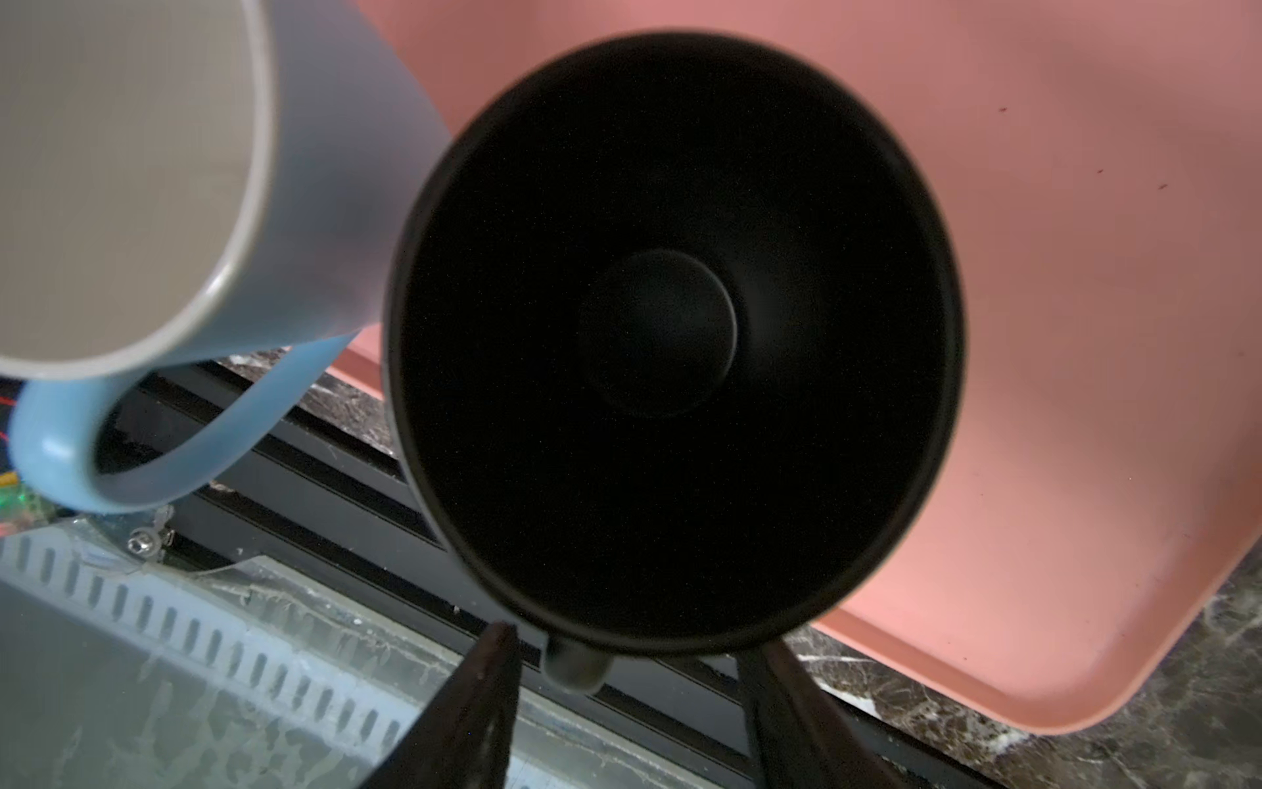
Grasp planning: width of the black cup at (677, 319) in mm? 86 mm.
